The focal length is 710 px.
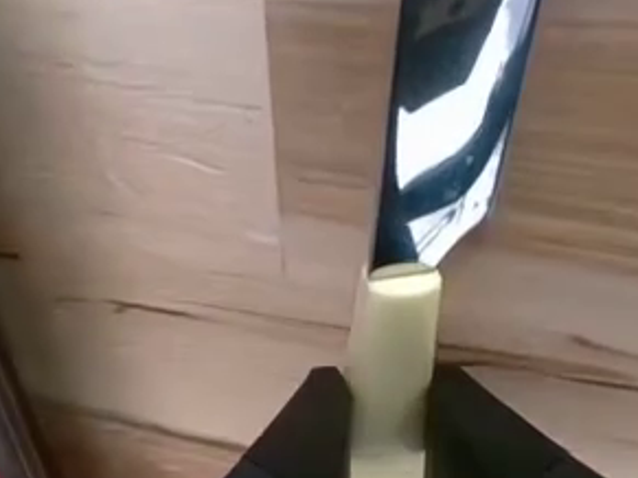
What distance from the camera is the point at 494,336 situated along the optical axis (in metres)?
0.112

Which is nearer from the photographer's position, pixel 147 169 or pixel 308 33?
pixel 308 33

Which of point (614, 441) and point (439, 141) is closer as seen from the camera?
point (439, 141)

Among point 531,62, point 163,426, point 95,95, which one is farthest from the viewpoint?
point 163,426

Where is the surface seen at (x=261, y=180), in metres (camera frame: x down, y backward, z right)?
(-0.009, -0.110, -0.009)

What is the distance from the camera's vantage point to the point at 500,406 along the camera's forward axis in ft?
0.281

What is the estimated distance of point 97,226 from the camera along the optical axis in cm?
12.7

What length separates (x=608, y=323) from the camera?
0.103m

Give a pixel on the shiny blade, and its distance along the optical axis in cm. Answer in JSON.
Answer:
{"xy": [463, 73], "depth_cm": 8.7}

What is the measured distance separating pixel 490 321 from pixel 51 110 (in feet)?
0.260

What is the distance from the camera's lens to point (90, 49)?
0.356 feet

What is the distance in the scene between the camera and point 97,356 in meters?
0.145

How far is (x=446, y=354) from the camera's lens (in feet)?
0.384

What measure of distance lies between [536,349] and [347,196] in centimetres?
3.8

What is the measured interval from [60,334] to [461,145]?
0.096 m

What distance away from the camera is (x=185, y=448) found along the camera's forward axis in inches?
6.03

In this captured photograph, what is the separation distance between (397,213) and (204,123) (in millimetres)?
35

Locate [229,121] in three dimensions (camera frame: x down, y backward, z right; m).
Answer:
(-0.017, -0.107, -0.014)
